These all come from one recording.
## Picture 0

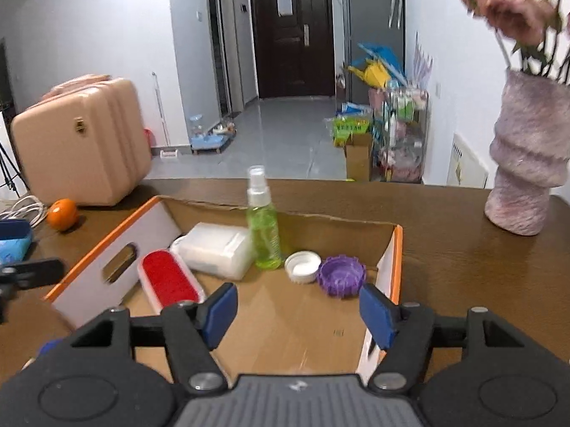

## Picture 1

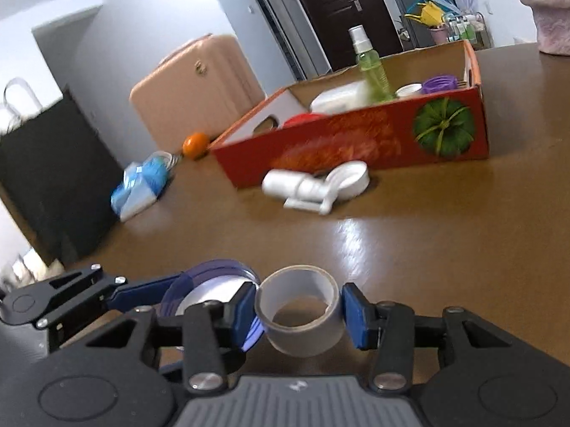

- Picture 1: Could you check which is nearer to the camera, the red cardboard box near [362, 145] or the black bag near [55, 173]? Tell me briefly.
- Closer: the red cardboard box
